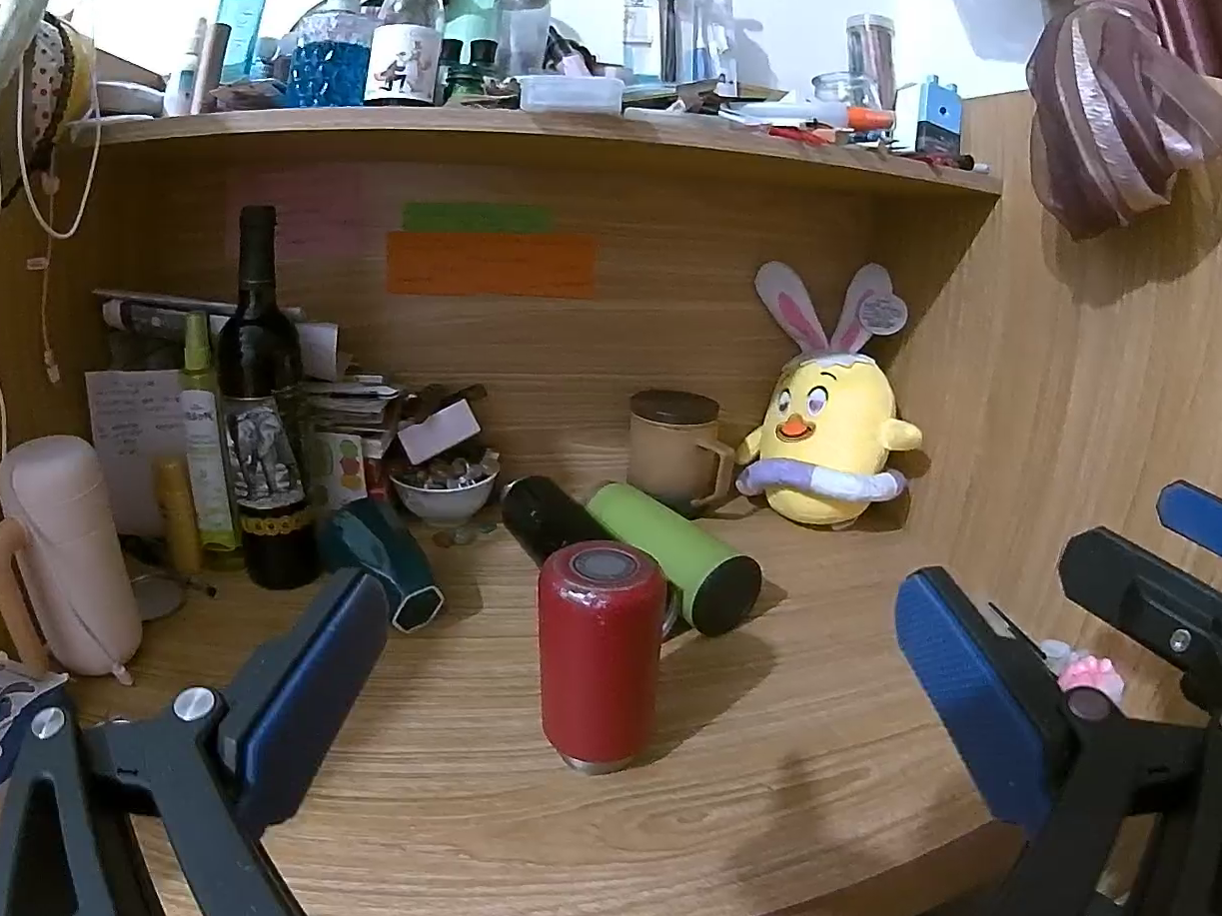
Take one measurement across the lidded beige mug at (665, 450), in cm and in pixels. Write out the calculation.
Actual size ≈ 10.4 cm
Edges: (628, 450), (731, 452)
Size in the image = √((731 − 628)² + (452 − 450)²) = 103 px
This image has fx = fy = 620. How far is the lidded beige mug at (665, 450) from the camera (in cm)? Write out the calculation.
Distance from the camera = focal length × actual size / size in the image = 620 × 10.4 / 103 = 62.6 cm
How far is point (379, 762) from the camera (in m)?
0.28
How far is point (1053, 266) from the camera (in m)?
0.41
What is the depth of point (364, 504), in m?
0.43
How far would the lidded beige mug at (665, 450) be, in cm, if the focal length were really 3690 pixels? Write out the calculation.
Distance from the camera = focal length × actual size / size in the image = 3690 × 10.4 / 103 = 372.6 cm
